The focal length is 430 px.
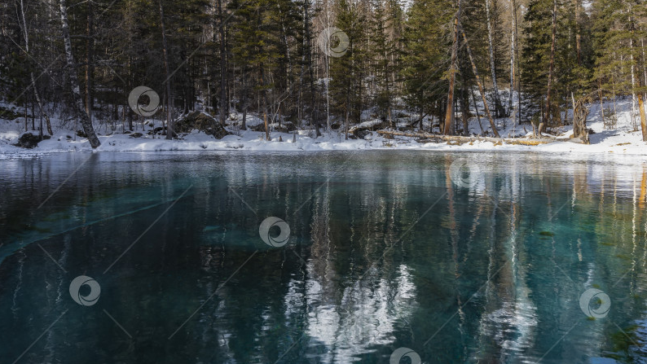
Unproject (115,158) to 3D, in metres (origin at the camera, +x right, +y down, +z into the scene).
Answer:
(-10.90, -1.24, 22.37)

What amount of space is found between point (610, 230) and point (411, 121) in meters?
47.1

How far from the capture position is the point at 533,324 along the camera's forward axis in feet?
12.3

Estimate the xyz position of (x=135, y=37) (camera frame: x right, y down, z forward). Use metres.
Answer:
(-16.80, -12.90, 38.23)

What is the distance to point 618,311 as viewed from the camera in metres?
3.99

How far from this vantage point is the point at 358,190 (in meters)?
11.7

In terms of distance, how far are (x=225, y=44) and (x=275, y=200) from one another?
36.6m

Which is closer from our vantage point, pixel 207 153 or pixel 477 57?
pixel 207 153

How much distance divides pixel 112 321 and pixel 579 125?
114 ft

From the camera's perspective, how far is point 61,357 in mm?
3207

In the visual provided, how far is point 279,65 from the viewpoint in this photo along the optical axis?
39591mm

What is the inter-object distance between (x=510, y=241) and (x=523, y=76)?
42.7 meters

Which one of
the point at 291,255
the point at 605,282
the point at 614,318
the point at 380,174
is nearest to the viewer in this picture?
the point at 614,318

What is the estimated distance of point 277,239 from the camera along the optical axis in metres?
6.69

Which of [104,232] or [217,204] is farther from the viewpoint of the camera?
[217,204]

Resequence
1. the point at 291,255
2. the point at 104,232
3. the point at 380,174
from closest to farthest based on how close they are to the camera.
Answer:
the point at 291,255
the point at 104,232
the point at 380,174

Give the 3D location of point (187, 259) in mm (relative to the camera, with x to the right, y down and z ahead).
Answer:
(-1768, 1008, 5577)

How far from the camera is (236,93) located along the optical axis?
186 feet

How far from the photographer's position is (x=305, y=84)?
159 feet

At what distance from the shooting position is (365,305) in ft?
13.4

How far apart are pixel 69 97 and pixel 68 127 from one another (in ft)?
9.18

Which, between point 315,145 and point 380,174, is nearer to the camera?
point 380,174

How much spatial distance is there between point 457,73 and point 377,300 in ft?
124
